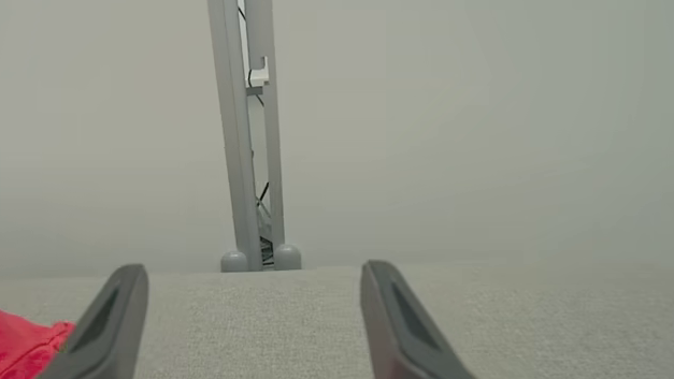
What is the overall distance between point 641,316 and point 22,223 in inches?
28.21

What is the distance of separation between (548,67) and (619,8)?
3.79 inches

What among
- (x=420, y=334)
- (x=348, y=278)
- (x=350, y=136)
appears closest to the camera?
(x=420, y=334)

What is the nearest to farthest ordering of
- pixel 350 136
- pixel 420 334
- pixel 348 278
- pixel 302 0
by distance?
pixel 420 334, pixel 348 278, pixel 302 0, pixel 350 136

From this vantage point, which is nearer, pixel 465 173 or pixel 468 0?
pixel 468 0

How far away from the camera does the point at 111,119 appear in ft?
2.16

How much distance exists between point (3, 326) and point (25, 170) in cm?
51.4

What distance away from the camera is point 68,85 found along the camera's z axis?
0.64m

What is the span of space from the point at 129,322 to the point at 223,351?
0.27 meters

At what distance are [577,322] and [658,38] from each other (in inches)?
18.34

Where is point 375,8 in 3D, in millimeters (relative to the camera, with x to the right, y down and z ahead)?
(42, -215, 663)

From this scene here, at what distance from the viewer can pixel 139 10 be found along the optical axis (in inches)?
24.50

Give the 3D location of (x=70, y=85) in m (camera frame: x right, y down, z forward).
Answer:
(-0.337, -0.135, 0.639)

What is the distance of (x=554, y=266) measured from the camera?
1.531 ft

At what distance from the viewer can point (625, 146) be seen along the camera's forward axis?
2.451 ft

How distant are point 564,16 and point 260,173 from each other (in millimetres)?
411

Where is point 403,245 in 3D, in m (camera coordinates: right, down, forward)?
(0.092, 0.080, 0.776)

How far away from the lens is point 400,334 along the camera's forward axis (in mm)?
89

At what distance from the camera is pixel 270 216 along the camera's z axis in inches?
29.38

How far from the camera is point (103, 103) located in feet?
2.14

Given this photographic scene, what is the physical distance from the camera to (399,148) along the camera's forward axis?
2.379 feet

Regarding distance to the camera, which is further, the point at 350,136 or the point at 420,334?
the point at 350,136

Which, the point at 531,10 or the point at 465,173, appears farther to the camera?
the point at 465,173
